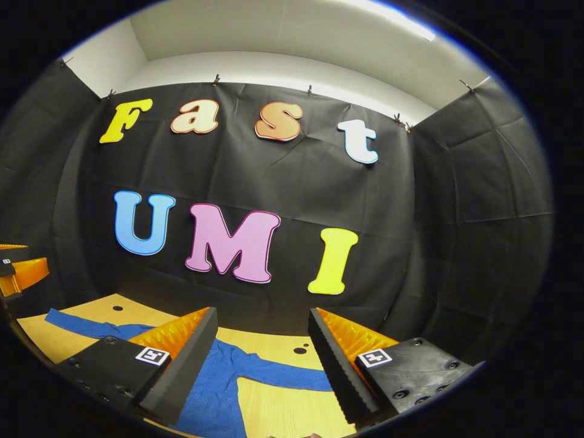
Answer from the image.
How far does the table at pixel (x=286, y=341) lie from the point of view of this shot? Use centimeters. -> 71.5 cm.
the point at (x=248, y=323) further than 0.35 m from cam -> Yep.
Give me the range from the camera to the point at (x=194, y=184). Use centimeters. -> 70.7 cm.
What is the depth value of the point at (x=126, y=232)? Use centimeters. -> 63.3 cm.
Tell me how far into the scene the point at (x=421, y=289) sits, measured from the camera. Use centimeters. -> 71.3 cm.
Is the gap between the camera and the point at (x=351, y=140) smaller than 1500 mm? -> Yep.
